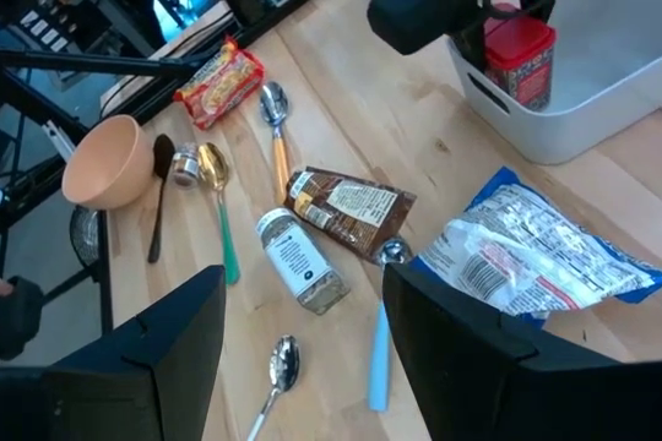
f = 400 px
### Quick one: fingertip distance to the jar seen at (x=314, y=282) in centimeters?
The fingertips are 25.0 centimeters from the jar seen at (x=314, y=282).

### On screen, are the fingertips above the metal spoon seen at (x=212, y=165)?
No.

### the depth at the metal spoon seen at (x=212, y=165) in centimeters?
I'd say 52.3 centimeters.

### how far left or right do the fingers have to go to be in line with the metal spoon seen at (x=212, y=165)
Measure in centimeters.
It comes to 9.3 centimeters to the left.

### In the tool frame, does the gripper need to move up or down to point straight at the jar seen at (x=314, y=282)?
For pointing at the jar seen at (x=314, y=282), the required vertical shift in the tool frame is down.

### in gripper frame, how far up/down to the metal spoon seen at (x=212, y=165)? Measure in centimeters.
The up/down move of the end effector in its own frame that lines it up with the metal spoon seen at (x=212, y=165) is 6.5 centimeters down.

